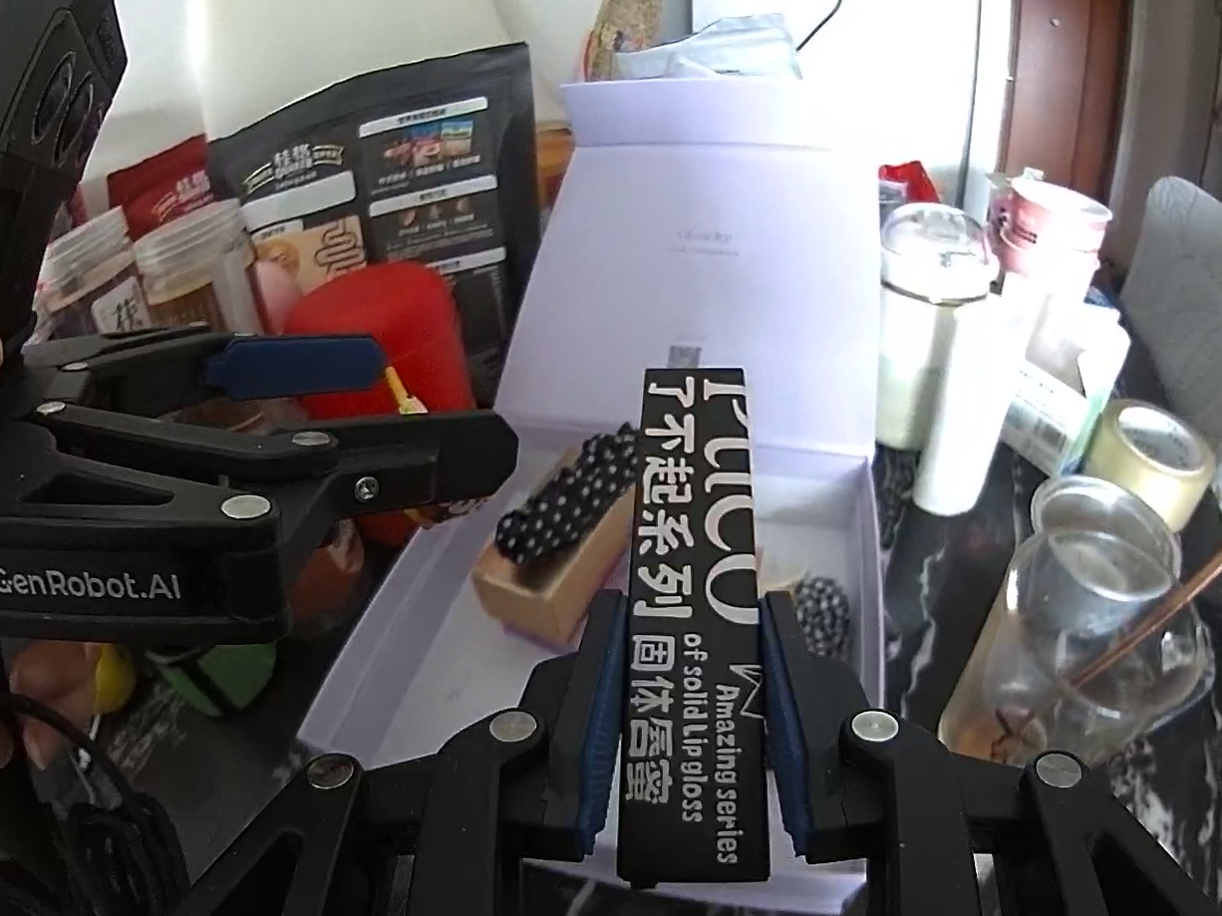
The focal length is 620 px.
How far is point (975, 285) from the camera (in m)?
0.34
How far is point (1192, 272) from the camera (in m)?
0.54
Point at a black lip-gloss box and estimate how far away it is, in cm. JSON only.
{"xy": [693, 779], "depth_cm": 9.4}
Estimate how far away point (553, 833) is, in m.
0.07
